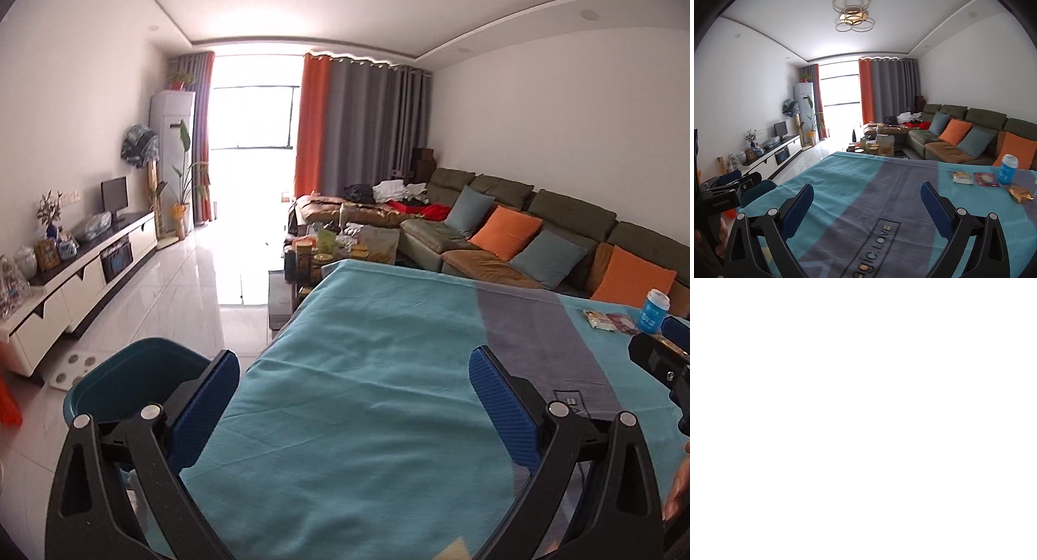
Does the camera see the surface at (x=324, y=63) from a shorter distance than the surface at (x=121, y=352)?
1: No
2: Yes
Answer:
1
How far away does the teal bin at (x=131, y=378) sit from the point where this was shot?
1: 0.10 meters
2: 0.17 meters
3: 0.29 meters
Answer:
3
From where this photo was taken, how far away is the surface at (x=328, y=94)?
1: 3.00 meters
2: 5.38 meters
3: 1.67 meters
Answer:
1
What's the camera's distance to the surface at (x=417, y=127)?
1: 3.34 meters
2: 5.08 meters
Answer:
1
